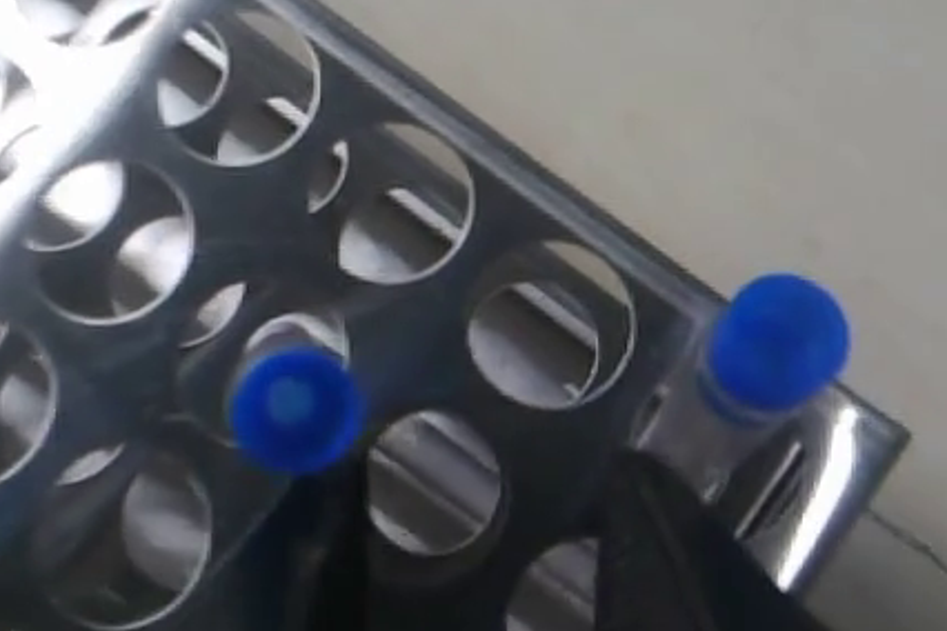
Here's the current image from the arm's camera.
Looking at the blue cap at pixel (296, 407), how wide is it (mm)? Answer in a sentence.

A gripper closing on the blue cap at pixel (296, 407) needs an opening of about 12 mm.

